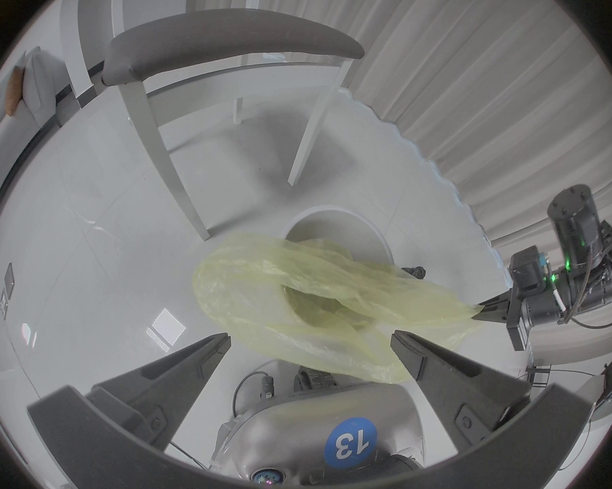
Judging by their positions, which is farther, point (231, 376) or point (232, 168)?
point (232, 168)

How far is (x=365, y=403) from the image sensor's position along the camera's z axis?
226 millimetres

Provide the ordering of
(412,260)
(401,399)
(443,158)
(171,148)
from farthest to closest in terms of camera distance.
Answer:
(443,158) → (412,260) → (171,148) → (401,399)

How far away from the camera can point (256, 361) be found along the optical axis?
39.7 centimetres

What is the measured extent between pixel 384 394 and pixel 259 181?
2.127 ft

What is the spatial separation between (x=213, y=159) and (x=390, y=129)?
107.9cm

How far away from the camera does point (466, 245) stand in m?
0.873

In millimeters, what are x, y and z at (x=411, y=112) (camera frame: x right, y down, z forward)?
(665, -836, 855)

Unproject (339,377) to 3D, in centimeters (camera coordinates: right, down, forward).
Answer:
(10.2, 39.9, 44.5)

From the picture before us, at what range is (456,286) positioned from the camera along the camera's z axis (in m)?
0.725

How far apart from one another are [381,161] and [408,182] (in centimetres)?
18.4

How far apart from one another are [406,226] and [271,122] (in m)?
0.741

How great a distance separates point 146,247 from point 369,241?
0.580 metres

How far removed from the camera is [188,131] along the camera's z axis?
0.537 meters

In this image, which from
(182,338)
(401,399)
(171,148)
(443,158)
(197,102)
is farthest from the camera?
(443,158)

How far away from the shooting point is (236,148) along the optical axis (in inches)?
22.58

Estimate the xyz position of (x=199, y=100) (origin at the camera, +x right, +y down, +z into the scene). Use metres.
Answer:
(-0.124, -0.170, 0.152)

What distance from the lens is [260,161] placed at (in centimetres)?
58.4

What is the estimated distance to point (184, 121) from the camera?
546 mm

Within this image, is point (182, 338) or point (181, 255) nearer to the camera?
point (182, 338)

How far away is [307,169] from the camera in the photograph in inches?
25.11

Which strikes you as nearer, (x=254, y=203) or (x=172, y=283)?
(x=172, y=283)

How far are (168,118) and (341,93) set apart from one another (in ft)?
4.205
